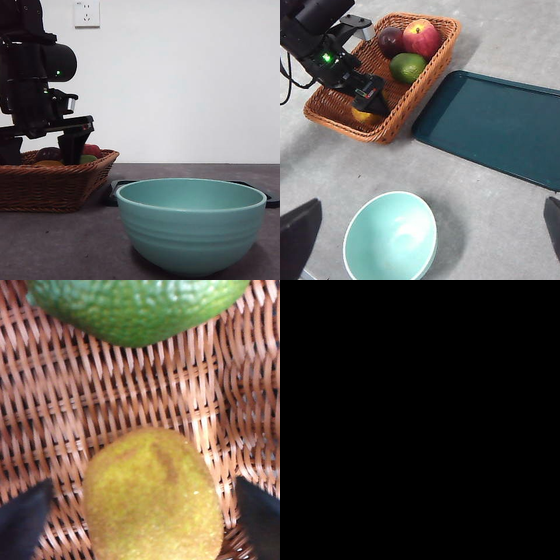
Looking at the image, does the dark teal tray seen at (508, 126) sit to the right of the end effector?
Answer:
yes
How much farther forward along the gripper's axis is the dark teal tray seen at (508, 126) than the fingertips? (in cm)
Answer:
33.7cm along the approach axis.
